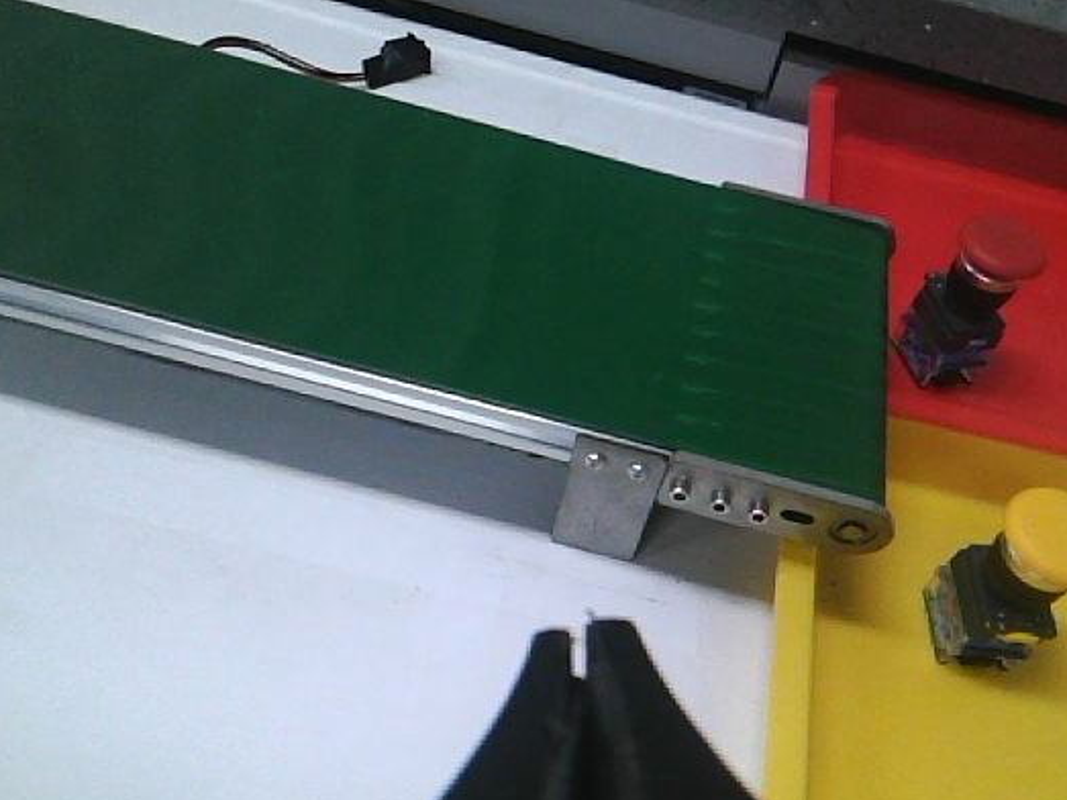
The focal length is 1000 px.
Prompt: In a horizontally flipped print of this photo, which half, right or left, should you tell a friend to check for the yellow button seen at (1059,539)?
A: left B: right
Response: A: left

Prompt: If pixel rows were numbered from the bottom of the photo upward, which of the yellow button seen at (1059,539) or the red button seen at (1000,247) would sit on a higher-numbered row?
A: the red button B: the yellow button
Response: A: the red button

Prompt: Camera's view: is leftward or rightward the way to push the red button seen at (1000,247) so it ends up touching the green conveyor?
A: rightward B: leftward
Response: B: leftward

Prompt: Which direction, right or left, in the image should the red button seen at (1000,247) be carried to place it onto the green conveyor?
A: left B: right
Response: A: left

